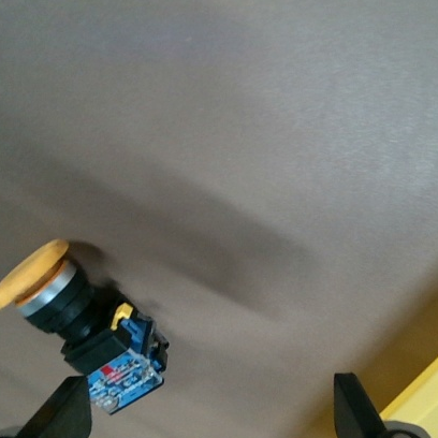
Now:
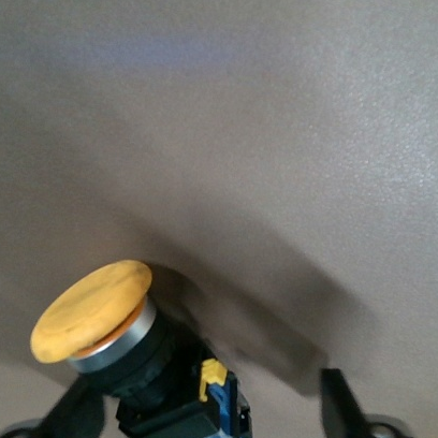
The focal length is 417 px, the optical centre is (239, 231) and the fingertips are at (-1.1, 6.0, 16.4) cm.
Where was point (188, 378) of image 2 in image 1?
[106, 316]
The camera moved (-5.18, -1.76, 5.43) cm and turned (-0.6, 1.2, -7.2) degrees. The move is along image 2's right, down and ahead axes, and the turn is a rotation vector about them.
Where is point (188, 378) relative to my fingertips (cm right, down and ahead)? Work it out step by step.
Match in image 1: (106, 316)
Lens distortion: small
Without the rotation = (106, 316) rotated by (0.6, -1.2, 7.2) degrees = (87, 294)
Disparity in x = 87 - 188 = -101 px
Pixels from centre = 87 - 239 = -152 px
Depth = (focal length * move right - pixels from centre * move ahead) / disparity = (417 * (-5.18) - (-152) * 5.43) / (-101) = (-2160.06 - (-825.36)) / (-101) = -1334.7 / (-101) = 13.2 cm
Right of the camera = (x - centre x) * depth / focal length = (188 - 239) * 13.2 / 417 = -1.6 cm
Down from the camera = (y - centre y) * depth / focal length = (378 - 231) * 13.2 / 417 = 4.7 cm
Offset = (right, down, depth) - fingertips = (-1.6, 4.7, 13.2) - (-1.1, 6.0, 16.4) = (-0.5, -1.3, -3.2) cm
Between the fingers? maybe
